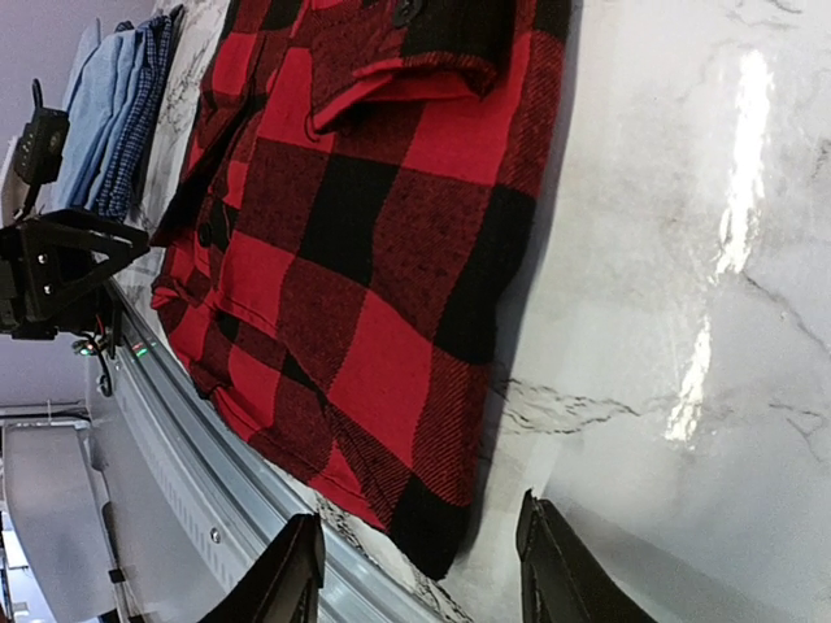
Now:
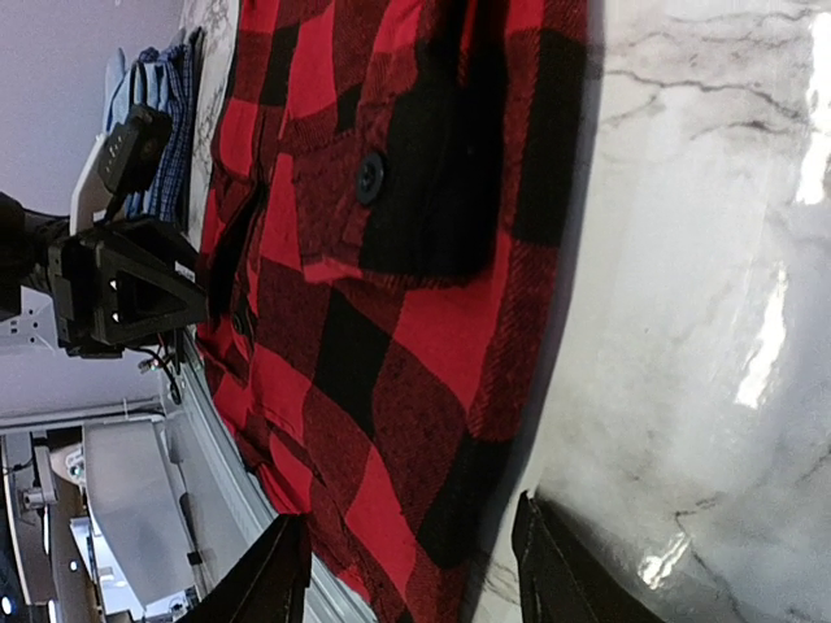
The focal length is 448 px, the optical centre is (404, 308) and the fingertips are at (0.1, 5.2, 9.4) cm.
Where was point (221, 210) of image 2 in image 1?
[201, 139]
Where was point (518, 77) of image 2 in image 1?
out of view
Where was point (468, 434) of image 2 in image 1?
[499, 186]
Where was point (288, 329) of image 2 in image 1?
[276, 204]
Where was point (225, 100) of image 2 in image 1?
[221, 37]
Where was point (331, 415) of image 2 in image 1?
[317, 281]
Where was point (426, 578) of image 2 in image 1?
[447, 394]
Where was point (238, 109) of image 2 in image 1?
[236, 41]
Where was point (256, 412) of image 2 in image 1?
[215, 334]
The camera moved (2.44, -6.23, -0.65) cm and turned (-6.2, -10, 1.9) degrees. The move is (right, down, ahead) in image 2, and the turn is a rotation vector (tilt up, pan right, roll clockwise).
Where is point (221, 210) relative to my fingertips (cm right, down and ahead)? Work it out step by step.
Same point in image 1: (201, 139)
Lens distortion: too large to triangulate
Depth by eye ≈ 23.2 cm
Right of the camera ≈ -10.2 cm
Down from the camera ≈ -5.4 cm
Offset = (right, down, depth) − fingertips = (-10.2, -5.4, 23.2) − (0.1, 5.2, 9.4) = (-10.3, -10.6, 13.8) cm
Between the fingers? no
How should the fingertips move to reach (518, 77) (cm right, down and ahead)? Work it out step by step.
Same point in image 1: out of view, so can't triangulate
Depth by eye ≈ 7.7 cm
Right of the camera ≈ 2.2 cm
Down from the camera ≈ -4.5 cm
Offset = (right, down, depth) − fingertips = (2.2, -4.5, 7.7) − (0.1, 5.2, 9.4) = (2.1, -9.7, -1.7) cm
Between the fingers? no
